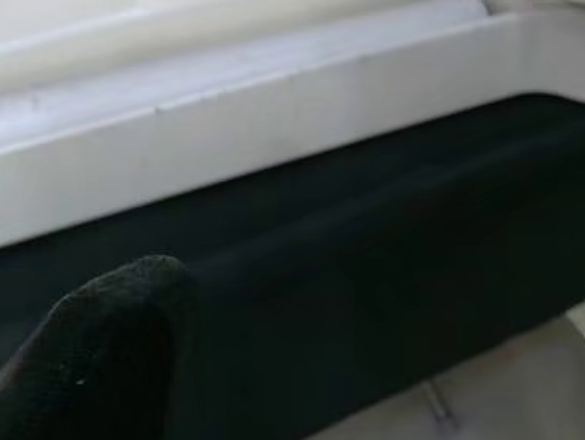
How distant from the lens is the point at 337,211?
20.0cm

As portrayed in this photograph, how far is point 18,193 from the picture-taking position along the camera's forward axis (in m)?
0.190

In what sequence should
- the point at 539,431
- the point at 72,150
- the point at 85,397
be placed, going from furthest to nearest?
the point at 539,431 > the point at 72,150 > the point at 85,397

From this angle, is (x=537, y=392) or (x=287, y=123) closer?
(x=287, y=123)

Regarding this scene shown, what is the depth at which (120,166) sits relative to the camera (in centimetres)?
19.4

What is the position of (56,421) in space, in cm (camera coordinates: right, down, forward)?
(-2.2, 1.9, 6.6)

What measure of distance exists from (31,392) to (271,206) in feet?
0.459

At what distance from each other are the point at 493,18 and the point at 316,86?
5.9 cm

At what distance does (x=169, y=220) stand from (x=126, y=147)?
27 mm

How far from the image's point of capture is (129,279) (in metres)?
0.088

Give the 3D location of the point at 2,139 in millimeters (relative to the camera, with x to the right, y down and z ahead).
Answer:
(-78, -22, 184)

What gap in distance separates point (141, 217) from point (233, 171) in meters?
0.032

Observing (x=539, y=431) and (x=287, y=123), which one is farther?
(x=539, y=431)

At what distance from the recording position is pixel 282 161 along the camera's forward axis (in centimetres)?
21.4

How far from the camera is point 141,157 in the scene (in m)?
0.194

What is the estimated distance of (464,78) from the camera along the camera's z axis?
0.208m

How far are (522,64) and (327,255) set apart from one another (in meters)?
0.091

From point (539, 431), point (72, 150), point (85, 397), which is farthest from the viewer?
point (539, 431)

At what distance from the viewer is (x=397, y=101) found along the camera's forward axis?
207 mm

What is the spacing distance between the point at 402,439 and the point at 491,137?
0.714 meters

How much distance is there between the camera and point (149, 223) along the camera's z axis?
204 millimetres

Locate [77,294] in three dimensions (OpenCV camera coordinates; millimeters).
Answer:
(-26, 9, 83)
